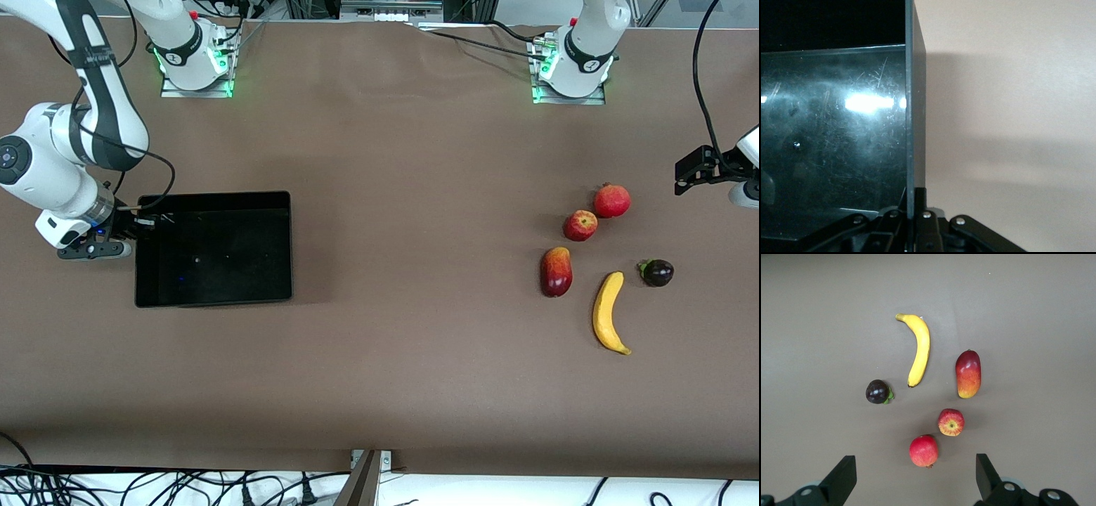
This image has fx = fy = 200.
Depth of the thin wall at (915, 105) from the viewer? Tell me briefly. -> The camera is 12.9 cm from the thin wall at (915, 105).
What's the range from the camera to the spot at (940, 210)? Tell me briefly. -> It's about 25.2 cm away.
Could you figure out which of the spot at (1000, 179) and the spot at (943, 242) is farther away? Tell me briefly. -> The farther one is the spot at (1000, 179).
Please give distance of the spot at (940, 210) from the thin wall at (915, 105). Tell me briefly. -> 17.1 cm
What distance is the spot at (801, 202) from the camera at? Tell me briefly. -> About 24.0 cm.
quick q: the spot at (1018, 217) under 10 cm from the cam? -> No
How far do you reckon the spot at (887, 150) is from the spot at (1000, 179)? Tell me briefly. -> About 14.3 cm, straight-line.
